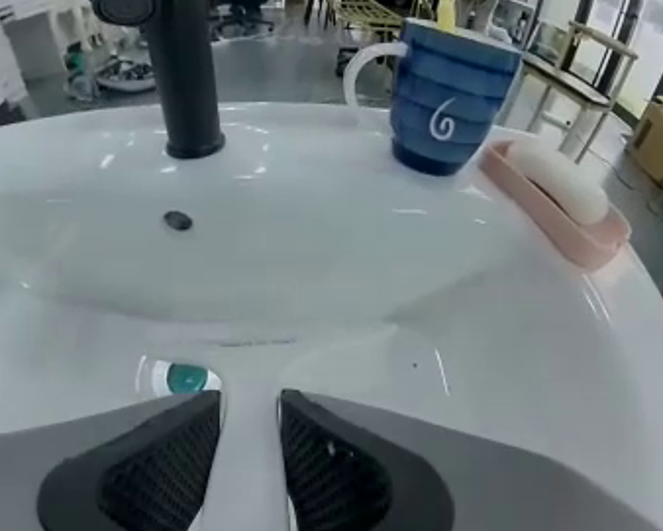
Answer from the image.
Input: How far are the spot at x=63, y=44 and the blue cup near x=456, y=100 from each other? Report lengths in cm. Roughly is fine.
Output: 341 cm.
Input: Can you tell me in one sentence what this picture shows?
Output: A two-fingered gripper is held over a glossy white sink with a black faucet, a blue mug and a pink dish holding a white bar, with chairs and other furniture in the room behind.
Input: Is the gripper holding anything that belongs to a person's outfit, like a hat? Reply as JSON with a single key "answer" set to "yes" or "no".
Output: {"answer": "no"}
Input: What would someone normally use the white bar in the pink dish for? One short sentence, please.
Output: It looks like a bar of soap, which is normally used for washing hands.
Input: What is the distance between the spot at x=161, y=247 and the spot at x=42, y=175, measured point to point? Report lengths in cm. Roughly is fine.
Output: 12 cm.
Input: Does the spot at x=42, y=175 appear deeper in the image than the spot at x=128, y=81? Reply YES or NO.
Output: NO.
